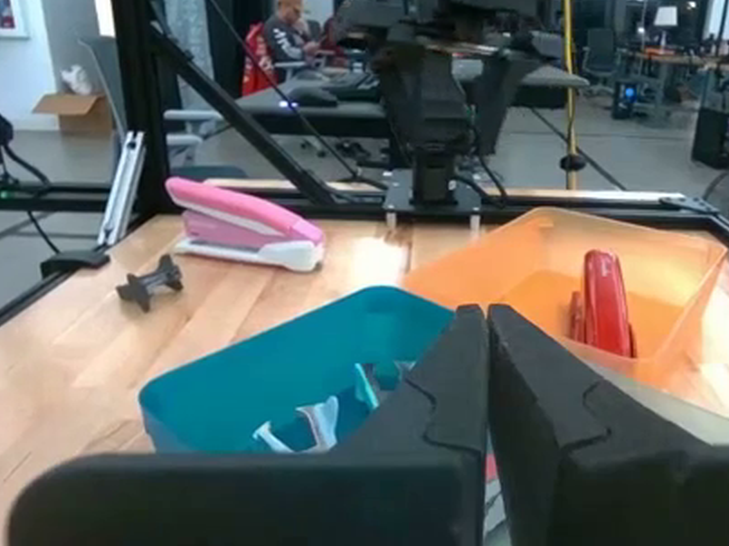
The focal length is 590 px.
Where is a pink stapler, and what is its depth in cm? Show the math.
Location: (243, 228)
Endpoints: (238, 261), (248, 195)
Size in pixels = sqrt((248 - 238)**2 + (261 - 195)**2) = 67 px
Physical size ~ 7.0 cm
Depth = focal length * physical size / size in pixels = 590 * 7.0 / 67 = 61.6 cm
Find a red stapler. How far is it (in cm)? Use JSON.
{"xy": [601, 324], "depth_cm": 43.0}
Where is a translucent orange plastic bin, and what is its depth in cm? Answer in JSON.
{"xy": [516, 270], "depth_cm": 58.8}
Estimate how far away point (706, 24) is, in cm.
442.7
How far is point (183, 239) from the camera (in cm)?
64.1
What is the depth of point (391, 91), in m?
0.44
